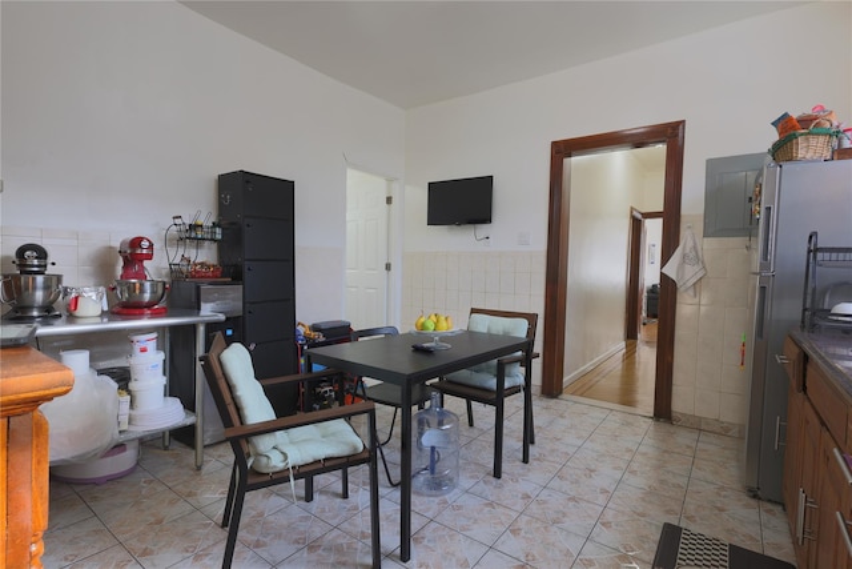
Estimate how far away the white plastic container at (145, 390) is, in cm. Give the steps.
Edges: (129, 389), (164, 389)
Real size ≈ 18.9 cm
Size in the image = 164 - 129 = 35 px
Focal length ≈ 430 px
Depth = focal length * real size / size in the image = 430 * 18.9 / 35 = 232.2 cm
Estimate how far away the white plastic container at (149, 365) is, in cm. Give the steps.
Edges: (129, 365), (163, 365)
Real size ≈ 18.3 cm
Size in the image = 163 - 129 = 34 px
Depth = focal length * real size / size in the image = 430 * 18.3 / 34 = 231.4 cm
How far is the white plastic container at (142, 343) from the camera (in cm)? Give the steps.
Edges: (130, 343), (157, 343)
Real size ≈ 14.5 cm
Size in the image = 157 - 130 = 27 px
Depth = focal length * real size / size in the image = 430 * 14.5 / 27 = 230.9 cm
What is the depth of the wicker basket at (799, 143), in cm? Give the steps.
Edges: (768, 149), (835, 145)
Real size ≈ 30.8 cm
Size in the image = sqrt((835 - 768)^2 + (149 - 145)^2) = 67 px
Depth = focal length * real size / size in the image = 430 * 30.8 / 67 = 197.7 cm
